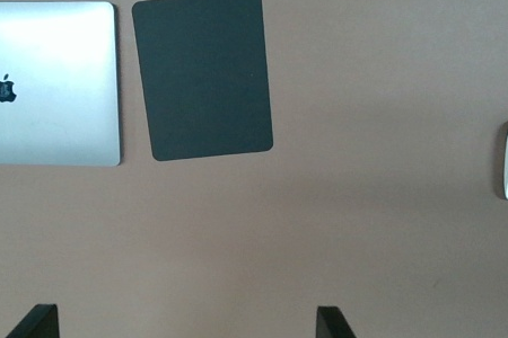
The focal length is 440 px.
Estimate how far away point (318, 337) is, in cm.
15.1
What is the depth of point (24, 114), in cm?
58.5
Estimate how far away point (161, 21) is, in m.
0.555
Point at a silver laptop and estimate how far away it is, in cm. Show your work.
Pixel: (1, 82)
Edge pixels: (1, 2), (1, 162)
Span in the image = 162 - 2 = 160 px
Physical span ≈ 21.1 cm
Depth = focal length · physical span / span in the image = 440 · 21.1 / 160 = 58.0 cm
